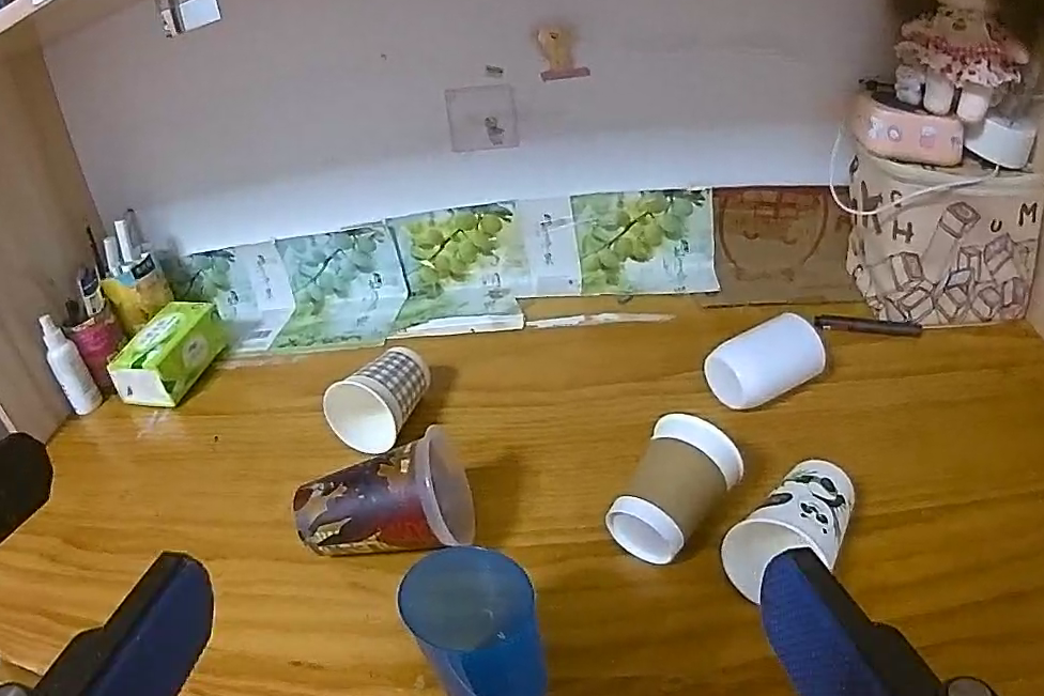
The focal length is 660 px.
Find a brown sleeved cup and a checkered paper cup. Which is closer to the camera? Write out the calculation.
Brown sleeved cup: at (678, 490), depth ≈ 39.9 cm
Checkered paper cup: at (375, 399), depth ≈ 53.4 cm
Comparison: 39.9 < 53.4
Answer: brown sleeved cup
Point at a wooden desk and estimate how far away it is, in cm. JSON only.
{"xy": [962, 530], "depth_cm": 37.0}
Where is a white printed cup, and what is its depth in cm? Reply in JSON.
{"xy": [793, 527], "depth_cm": 33.5}
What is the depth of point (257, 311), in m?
0.839
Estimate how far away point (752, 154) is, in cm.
63.5
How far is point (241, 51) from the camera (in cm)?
64.1
